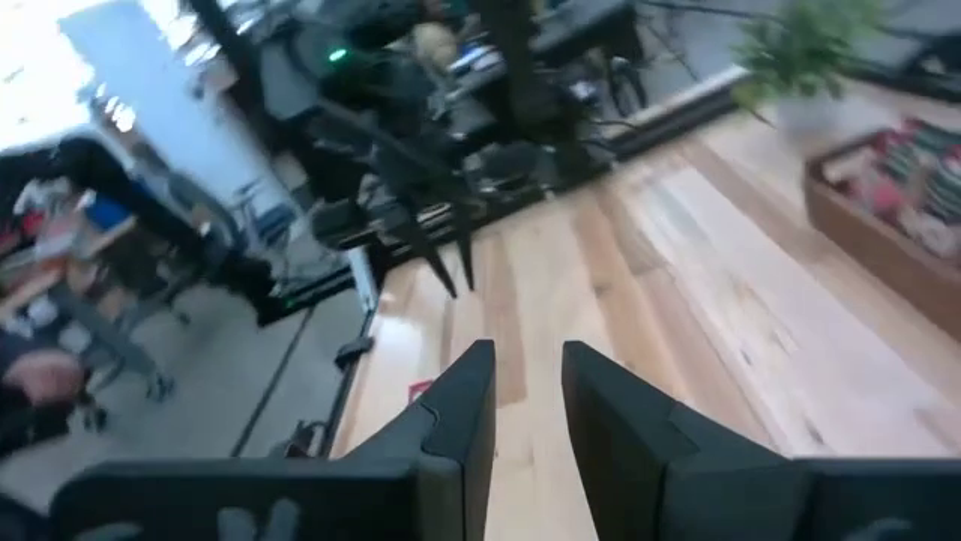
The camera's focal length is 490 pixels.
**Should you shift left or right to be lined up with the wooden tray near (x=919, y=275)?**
right

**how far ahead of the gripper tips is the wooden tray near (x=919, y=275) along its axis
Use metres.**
0.207

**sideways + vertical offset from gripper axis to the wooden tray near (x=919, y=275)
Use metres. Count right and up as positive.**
0.281, -0.059

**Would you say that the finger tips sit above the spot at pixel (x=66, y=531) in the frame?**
yes

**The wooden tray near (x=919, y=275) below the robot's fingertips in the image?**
no

